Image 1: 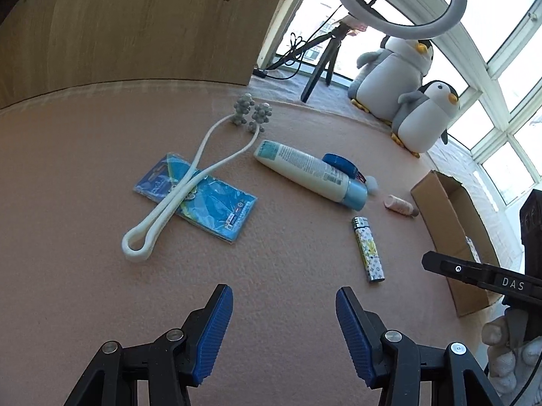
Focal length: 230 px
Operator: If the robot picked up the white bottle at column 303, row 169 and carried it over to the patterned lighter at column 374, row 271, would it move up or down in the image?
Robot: down
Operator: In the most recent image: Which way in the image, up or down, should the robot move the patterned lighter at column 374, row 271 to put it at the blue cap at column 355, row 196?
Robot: up
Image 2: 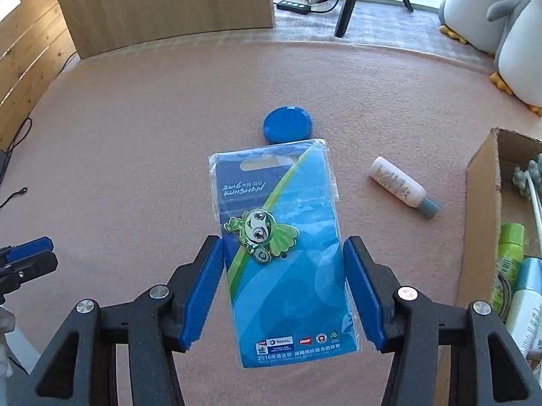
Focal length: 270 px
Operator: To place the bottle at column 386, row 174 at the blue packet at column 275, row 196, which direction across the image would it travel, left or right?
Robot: left
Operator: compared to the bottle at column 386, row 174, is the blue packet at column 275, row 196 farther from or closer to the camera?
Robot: closer
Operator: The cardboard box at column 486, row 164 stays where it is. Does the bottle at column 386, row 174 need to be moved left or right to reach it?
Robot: right
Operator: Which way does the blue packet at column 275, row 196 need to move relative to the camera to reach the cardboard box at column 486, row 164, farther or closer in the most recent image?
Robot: farther
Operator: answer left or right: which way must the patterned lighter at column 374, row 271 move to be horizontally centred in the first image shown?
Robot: left
